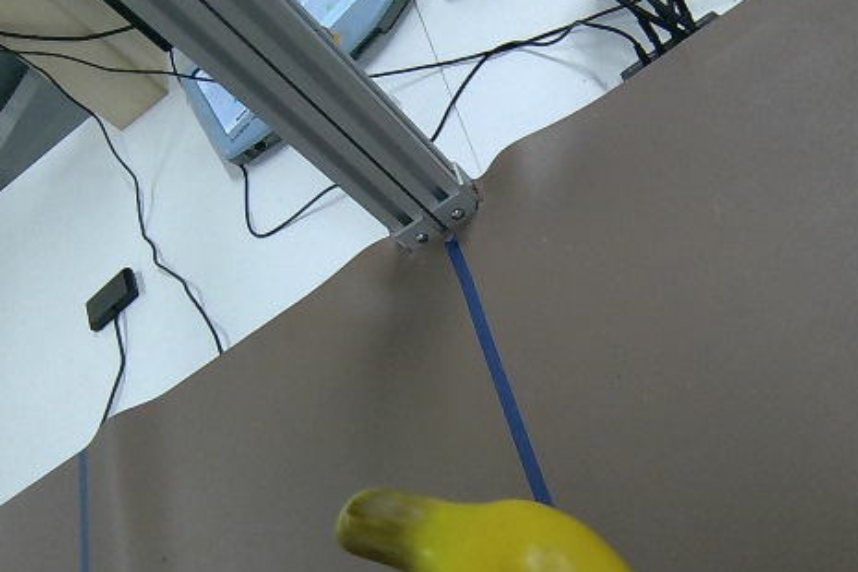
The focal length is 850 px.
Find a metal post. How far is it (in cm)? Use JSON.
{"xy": [211, 0], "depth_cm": 45.1}
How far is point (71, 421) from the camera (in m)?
0.972
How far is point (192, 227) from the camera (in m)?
1.002
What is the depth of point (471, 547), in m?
0.185
